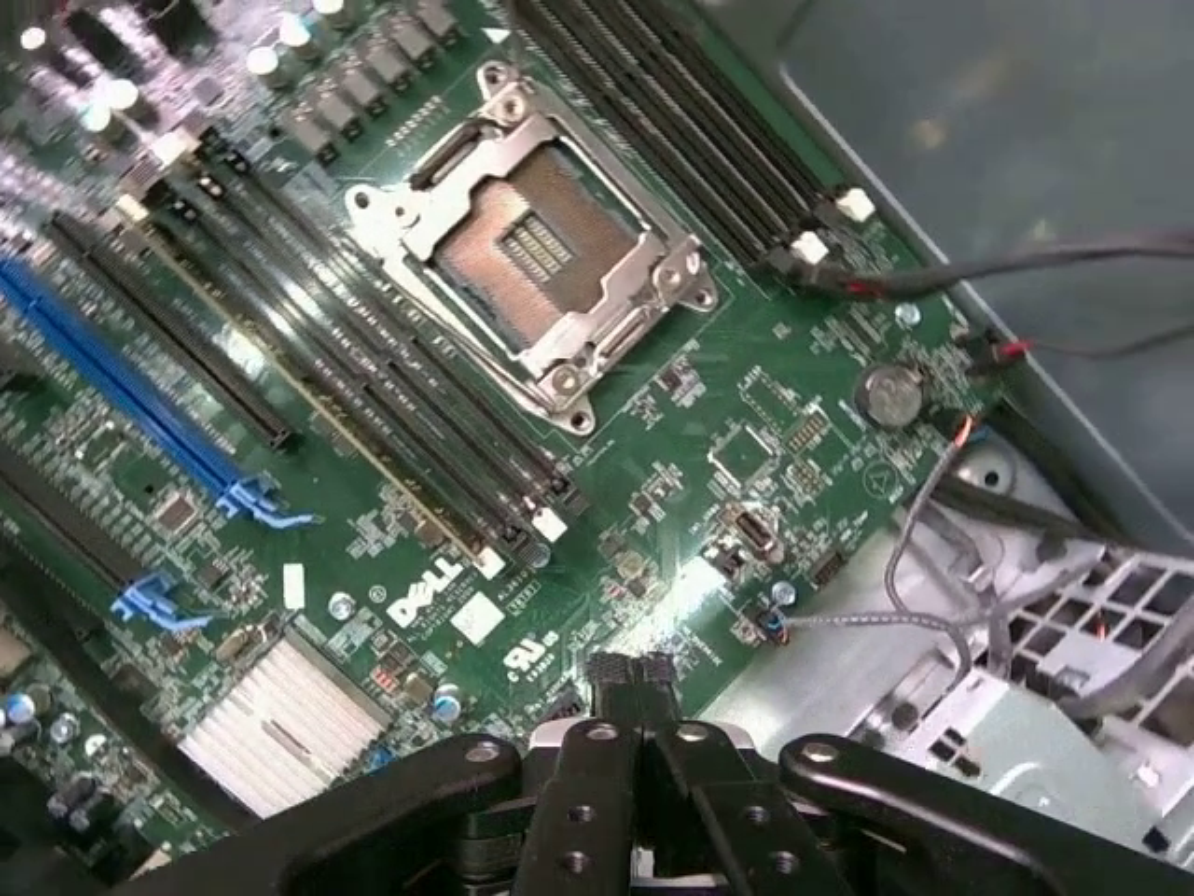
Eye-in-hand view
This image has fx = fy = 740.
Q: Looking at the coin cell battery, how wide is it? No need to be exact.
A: approx. 23mm
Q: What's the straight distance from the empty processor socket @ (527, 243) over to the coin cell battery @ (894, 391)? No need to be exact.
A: approx. 128mm
